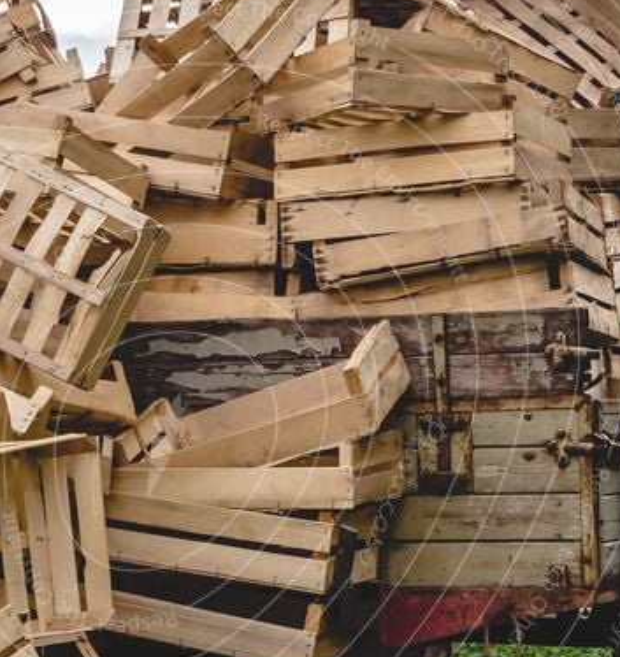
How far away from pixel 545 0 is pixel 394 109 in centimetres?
220

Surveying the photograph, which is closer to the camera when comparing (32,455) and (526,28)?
(32,455)

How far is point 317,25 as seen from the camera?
7359mm

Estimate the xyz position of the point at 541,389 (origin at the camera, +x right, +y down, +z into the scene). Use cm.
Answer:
(75, 20, 579)

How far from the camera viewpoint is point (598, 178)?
7.34 metres

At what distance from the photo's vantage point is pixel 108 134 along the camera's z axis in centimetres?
698

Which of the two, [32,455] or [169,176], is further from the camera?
[169,176]

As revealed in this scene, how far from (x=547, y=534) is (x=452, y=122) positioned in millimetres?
1611

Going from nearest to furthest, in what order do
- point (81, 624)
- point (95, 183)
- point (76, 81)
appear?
point (81, 624)
point (95, 183)
point (76, 81)

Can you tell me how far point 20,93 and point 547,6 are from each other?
249 cm

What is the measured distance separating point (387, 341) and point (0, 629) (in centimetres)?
160

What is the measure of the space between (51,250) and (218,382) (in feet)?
2.44

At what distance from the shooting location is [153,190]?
6778mm

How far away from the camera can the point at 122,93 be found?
7.30 metres

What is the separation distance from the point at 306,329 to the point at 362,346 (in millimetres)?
613

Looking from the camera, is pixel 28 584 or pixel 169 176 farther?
pixel 169 176

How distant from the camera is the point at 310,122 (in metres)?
6.73

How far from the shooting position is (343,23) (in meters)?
7.46

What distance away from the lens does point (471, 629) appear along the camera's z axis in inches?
229

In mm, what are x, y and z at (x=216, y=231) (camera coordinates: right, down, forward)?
(-345, -359, 6586)

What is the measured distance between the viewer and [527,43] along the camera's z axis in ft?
26.4

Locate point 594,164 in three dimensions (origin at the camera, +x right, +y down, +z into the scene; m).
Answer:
(1.15, -0.66, 7.39)

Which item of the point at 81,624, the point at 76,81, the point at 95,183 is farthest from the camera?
the point at 76,81
